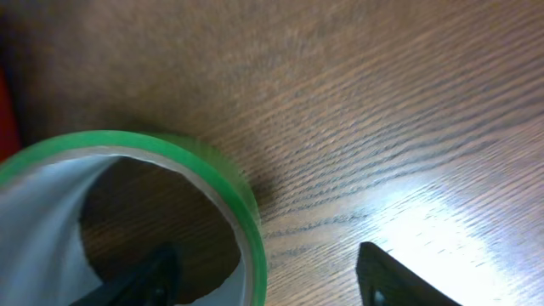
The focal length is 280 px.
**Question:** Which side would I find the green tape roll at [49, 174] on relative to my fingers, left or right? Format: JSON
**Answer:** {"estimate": "left"}

